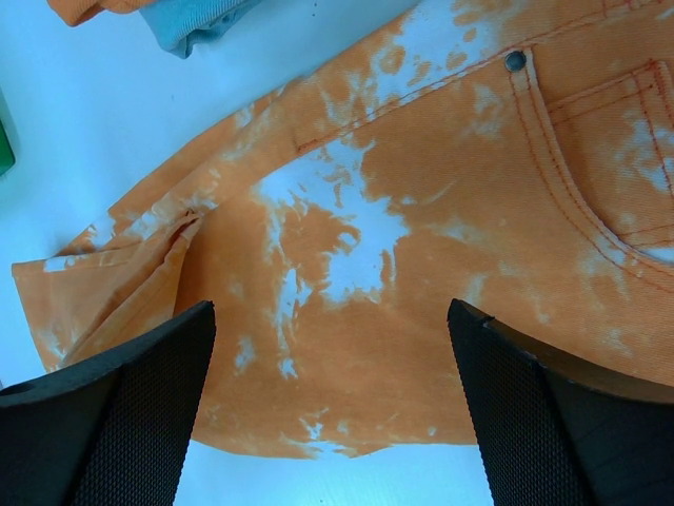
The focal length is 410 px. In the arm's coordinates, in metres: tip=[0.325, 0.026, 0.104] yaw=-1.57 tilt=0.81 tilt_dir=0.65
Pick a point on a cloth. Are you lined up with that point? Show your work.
Cloth: pixel (421, 274)
Going straight down, the gripper lands at: (411, 262)
Gap right in the image ≈ 0.006 m
Gap up in the image ≈ -0.006 m
Image right, in the arm's axes = (cos(yaw), sin(yaw)) = (cos(-1.57), sin(-1.57)) = (0.001, -1.000)
Image up, in the arm's axes = (-sin(yaw), cos(yaw)) = (1.000, 0.001)
Move = gap right × image right + gap up × image up = 0.006 × (0.001, -1.000) + (-0.006) × (1.000, 0.001) = (-0.006, -0.006) m
New position = tip + move = (0.325, 0.026) + (-0.006, -0.006) = (0.319, 0.020) m
Length of the move = √((-0.006)² + (-0.006)²) = 0.008 m
Lined up (within 0.02 m)? 0.008 < 0.02, so yes
